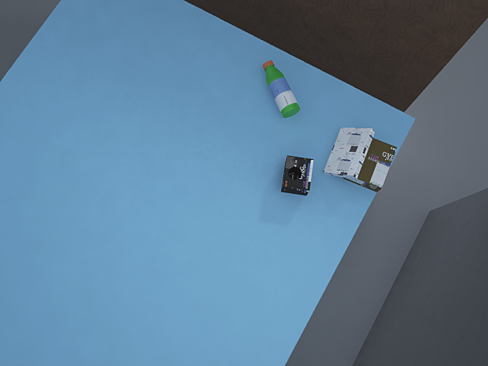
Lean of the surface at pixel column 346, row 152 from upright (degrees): 44°
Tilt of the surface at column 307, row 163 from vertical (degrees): 90°
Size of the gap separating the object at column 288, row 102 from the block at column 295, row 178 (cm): 11.8 cm
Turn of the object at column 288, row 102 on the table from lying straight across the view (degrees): 67°
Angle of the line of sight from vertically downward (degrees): 13°
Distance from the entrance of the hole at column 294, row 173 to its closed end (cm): 6.1 cm
